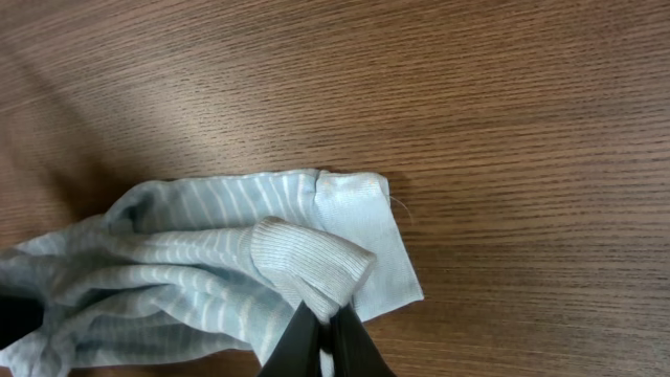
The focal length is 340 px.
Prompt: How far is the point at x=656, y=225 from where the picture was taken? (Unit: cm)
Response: 13.6 cm

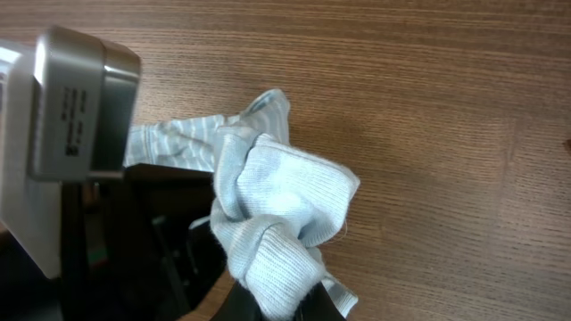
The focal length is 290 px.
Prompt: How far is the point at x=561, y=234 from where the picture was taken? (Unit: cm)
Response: 19.4 cm

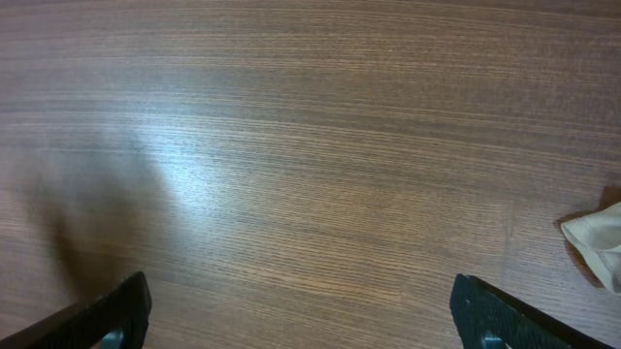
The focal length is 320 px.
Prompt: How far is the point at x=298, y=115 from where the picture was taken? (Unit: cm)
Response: 30.3 cm

